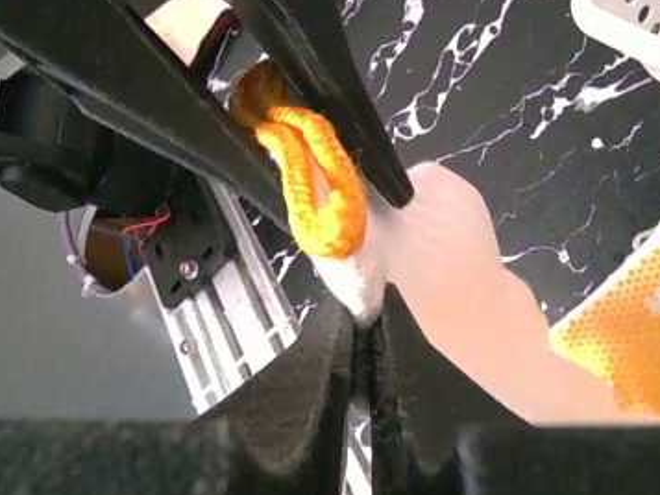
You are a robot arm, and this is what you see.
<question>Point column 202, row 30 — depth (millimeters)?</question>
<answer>558 millimeters or so.</answer>
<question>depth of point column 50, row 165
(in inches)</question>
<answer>17.2 inches.</answer>
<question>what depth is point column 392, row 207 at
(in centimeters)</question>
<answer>Its depth is about 16.9 centimeters.</answer>
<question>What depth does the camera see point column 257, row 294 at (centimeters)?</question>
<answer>That's 47.1 centimeters.</answer>
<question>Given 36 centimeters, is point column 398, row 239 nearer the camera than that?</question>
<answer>Yep.</answer>
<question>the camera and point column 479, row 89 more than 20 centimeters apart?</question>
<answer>Yep.</answer>
